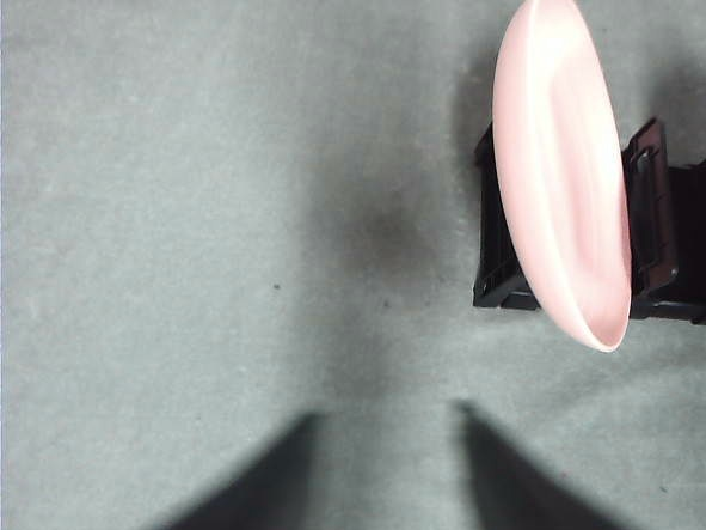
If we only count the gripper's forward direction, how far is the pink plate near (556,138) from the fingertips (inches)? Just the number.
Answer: 10.5
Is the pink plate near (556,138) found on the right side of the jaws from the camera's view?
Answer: Yes.
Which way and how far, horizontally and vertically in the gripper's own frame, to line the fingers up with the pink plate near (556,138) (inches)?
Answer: right 4.2, up 1.5
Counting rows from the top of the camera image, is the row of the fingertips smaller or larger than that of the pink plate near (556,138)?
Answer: Larger.
